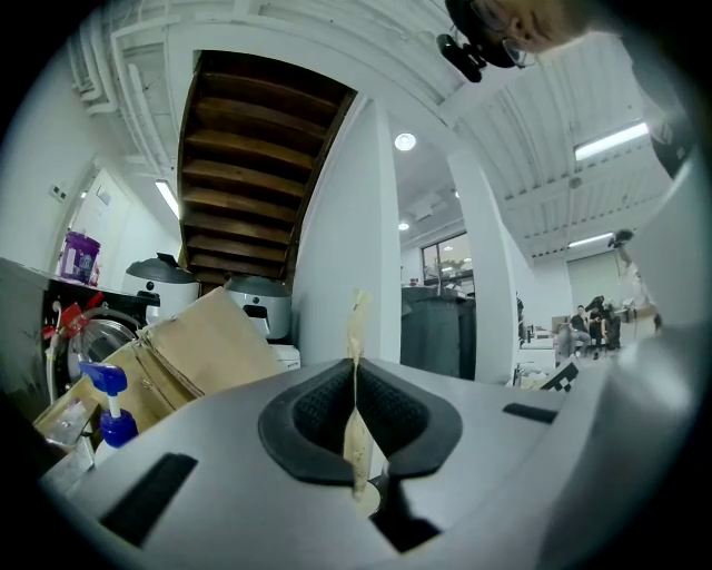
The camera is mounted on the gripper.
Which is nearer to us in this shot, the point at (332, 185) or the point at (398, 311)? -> point at (398, 311)
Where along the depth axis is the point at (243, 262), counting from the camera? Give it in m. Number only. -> 1.80
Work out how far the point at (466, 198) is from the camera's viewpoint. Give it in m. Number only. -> 1.10
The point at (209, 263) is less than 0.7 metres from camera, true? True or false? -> False
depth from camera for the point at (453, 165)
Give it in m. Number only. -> 1.21
